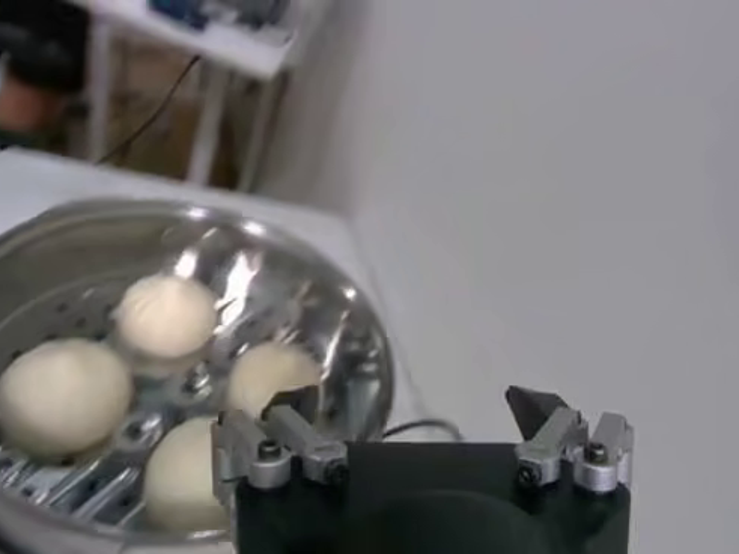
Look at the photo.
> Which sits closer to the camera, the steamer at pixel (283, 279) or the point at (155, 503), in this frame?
Should be the point at (155, 503).
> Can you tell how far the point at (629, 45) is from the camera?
I'd estimate 441 millimetres.
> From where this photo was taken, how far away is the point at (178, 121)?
2358 millimetres, roughly.
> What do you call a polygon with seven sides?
A heptagon
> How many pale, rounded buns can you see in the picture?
There are four pale buns in view.
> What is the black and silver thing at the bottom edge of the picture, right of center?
A robot gripper
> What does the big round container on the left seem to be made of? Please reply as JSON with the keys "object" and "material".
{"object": "big round container", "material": "shiny metal"}
